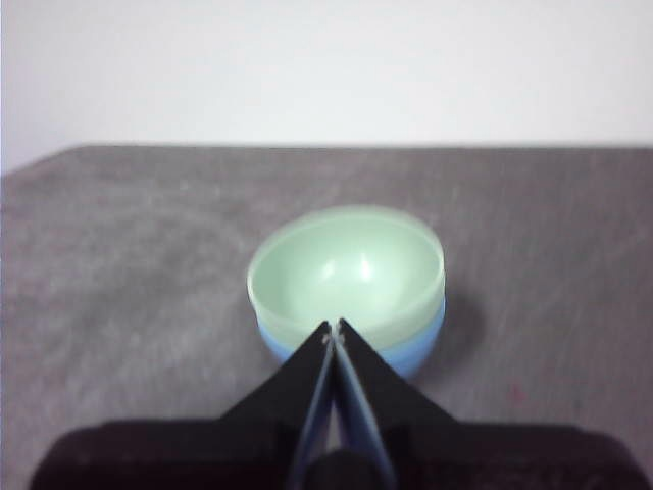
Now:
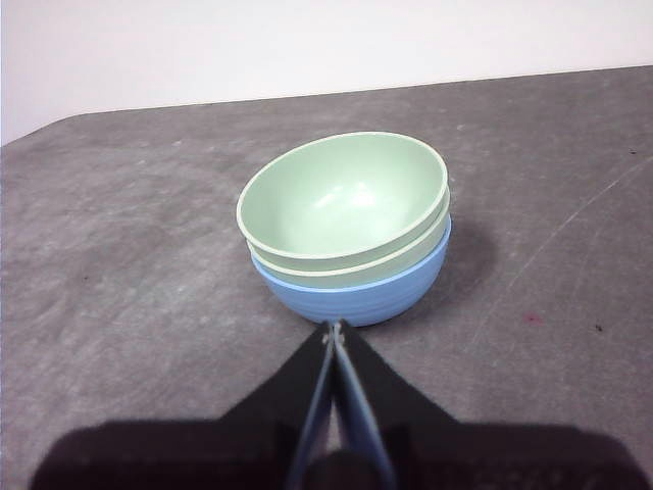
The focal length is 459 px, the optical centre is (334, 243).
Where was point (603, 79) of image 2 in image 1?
[590, 156]
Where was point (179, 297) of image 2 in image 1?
[182, 347]
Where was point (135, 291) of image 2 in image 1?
[140, 338]
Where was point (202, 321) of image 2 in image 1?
[204, 372]
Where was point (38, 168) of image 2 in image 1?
[45, 200]
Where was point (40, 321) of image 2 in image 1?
[45, 362]
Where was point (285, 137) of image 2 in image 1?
[289, 188]
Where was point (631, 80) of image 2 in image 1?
[616, 159]
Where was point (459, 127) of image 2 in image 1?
[455, 194]
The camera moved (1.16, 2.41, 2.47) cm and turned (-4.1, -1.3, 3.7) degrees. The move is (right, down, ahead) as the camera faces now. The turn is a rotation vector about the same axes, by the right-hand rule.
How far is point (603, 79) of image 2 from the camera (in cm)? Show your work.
In image 1: (590, 156)
Lens distortion: small
With the camera's turn undone = (590, 156) rotated by (4.1, 1.3, -3.7) degrees = (601, 103)
Parallax in y = 103 - 79 = 24 px
Pixels from centre = 103 - 243 = -140 px
Depth = (focal length * move down - pixels from centre * move ahead) / parallax = (459 * 2.41 - (-140) * 2.47) / 24 = (1106.19 - (-345.8)) / 24 = 1451.99 / 24 = 60.5 cm
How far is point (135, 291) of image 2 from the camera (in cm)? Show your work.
In image 1: (140, 338)
Lens distortion: small
With the camera's turn undone = (140, 338) rotated by (4.1, 1.3, -3.7) degrees = (160, 315)
Parallax in x = 160 - 135 = 25 px
Pixels from centre = 160 - 334 = -174 px
Depth = (focal length * move right - pixels from centre * move ahead) / parallax = (459 * 1.16 - (-174) * 2.47) / 25 = (532.44 - (-429.78)) / 25 = 962.22 / 25 = 38.5 cm
